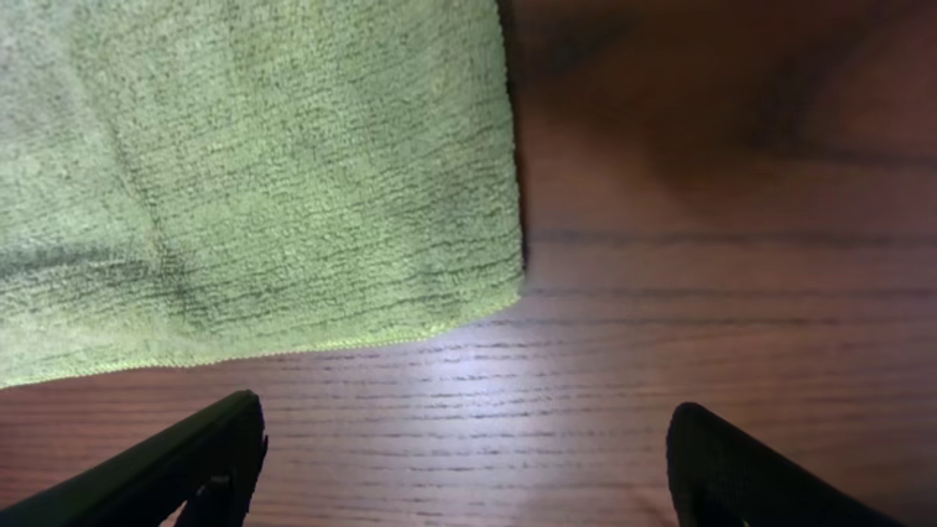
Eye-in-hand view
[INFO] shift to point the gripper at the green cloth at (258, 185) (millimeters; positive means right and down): -71, -27
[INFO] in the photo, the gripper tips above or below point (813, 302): below
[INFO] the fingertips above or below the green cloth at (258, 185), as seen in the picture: below
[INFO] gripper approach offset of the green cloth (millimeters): 87
